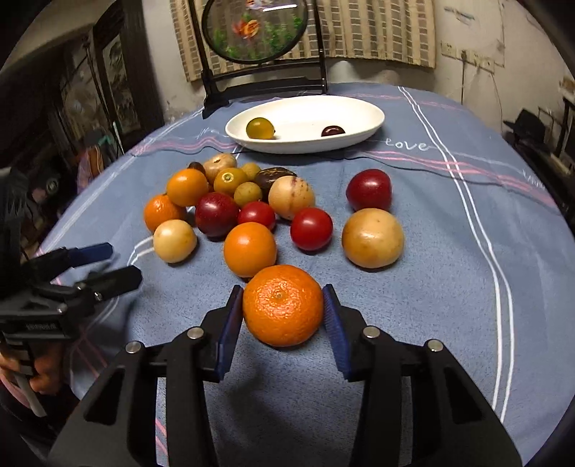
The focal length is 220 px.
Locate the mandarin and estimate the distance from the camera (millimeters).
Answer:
(282, 305), 102 millimeters

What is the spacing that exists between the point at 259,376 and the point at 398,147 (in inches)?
12.07

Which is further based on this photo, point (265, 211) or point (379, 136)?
point (379, 136)

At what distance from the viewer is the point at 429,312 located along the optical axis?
0.372 feet

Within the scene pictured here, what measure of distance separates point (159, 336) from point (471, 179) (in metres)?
0.34

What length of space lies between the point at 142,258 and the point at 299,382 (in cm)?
16.6

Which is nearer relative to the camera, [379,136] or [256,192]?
[256,192]

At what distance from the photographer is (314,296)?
10.6cm

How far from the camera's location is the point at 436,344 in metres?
0.06

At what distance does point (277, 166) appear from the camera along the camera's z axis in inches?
10.54

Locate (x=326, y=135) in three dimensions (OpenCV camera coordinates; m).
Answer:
(0.052, -0.124, 0.254)

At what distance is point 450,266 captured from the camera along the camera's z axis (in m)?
0.13

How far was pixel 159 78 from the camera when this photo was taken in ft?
3.83

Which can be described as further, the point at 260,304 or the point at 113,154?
the point at 113,154

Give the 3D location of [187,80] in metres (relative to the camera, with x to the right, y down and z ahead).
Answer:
(-0.642, -1.017, 1.093)

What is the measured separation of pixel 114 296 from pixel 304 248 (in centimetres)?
13.9

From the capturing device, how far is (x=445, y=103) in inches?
15.39

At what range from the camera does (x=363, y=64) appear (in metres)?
0.83
